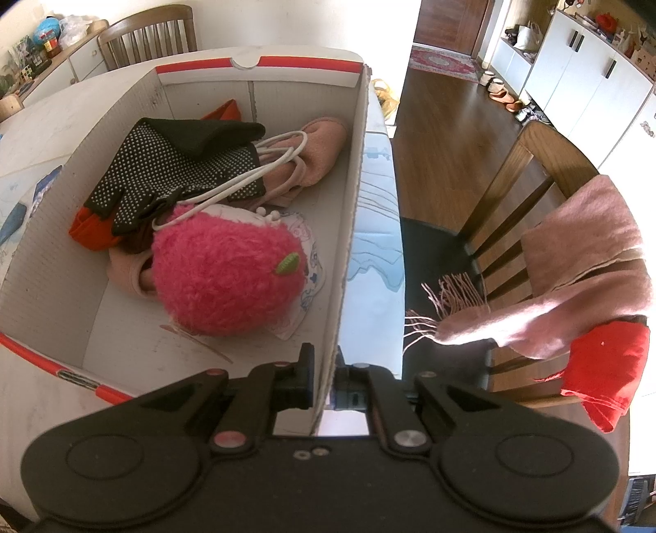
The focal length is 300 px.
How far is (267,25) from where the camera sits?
860 mm

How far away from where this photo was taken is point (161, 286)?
15.2 cm

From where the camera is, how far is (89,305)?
20.2cm

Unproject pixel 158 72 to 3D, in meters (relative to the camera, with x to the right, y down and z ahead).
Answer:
(-0.164, -0.207, 0.215)

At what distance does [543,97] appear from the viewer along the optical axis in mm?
1445

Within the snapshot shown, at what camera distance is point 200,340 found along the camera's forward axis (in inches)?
8.23

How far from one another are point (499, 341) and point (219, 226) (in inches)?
19.75

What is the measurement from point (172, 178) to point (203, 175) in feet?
0.078

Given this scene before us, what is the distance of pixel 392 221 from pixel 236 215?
0.511 feet

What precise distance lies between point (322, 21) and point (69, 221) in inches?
46.78

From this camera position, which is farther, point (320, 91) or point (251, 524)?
point (320, 91)

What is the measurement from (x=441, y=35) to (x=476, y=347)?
288.4 centimetres

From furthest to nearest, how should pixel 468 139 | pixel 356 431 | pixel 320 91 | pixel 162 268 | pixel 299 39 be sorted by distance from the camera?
pixel 468 139
pixel 299 39
pixel 320 91
pixel 356 431
pixel 162 268

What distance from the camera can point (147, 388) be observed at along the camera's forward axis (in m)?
0.191

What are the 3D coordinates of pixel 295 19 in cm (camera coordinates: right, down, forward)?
(-11.1, -100.1, 84.5)

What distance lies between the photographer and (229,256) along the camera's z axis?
0.149 metres

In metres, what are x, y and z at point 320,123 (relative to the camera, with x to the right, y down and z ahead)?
(-0.004, -0.142, 0.248)

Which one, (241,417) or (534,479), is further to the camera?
(241,417)

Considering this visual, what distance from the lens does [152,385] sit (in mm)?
193

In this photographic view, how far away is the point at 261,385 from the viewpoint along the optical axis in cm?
8.1

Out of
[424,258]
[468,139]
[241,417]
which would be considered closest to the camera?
[241,417]

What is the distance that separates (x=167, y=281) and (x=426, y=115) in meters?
1.848

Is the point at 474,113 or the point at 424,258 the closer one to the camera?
the point at 424,258
